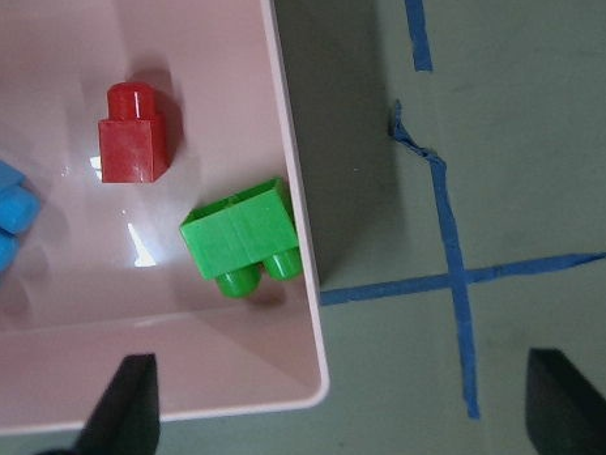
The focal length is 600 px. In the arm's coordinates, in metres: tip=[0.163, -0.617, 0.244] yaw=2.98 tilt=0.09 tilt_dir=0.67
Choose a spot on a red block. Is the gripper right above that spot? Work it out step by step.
Red block: pixel (132, 132)
Spot straight below the gripper: (335, 173)
Gap right in the image ~ -0.119 m
Gap up in the image ~ 0.035 m
Image right, in the arm's axes = (cos(yaw), sin(yaw)) = (cos(2.98), sin(2.98)) = (-0.987, 0.161)
Image up, in the arm's axes = (-sin(yaw), cos(yaw)) = (-0.161, -0.987)
Move = gap right * image right + gap up * image up = -0.119 * (-0.987, 0.161) + 0.035 * (-0.161, -0.987) = (0.112, -0.054) m
New position = tip + move = (0.163, -0.617) + (0.112, -0.054) = (0.275, -0.671) m
Length of the move = sqrt(0.112**2 + (-0.054)**2) = 0.124 m
Lined up (within 0.02 m)? 0.124 >= 0.02, so no
